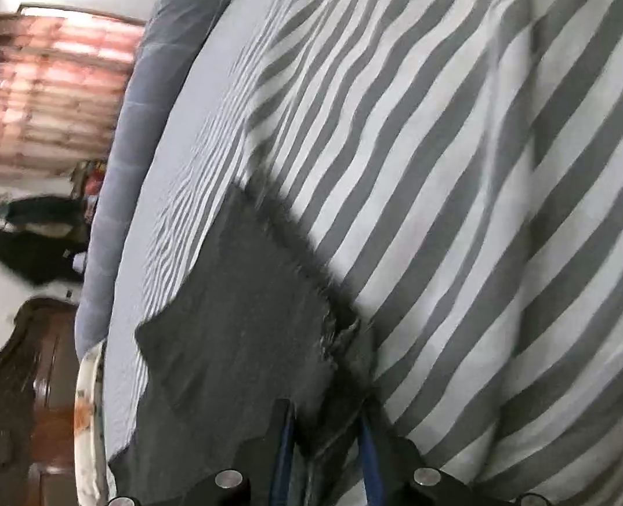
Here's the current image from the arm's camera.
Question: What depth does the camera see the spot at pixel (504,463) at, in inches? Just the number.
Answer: 2.5

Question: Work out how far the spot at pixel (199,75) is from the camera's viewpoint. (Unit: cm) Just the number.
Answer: 62.2

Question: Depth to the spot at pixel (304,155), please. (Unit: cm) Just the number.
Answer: 15.2

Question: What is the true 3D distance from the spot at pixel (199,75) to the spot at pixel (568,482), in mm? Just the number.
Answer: 754

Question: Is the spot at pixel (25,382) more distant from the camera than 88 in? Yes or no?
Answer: no

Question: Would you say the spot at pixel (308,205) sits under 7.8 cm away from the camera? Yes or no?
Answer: no

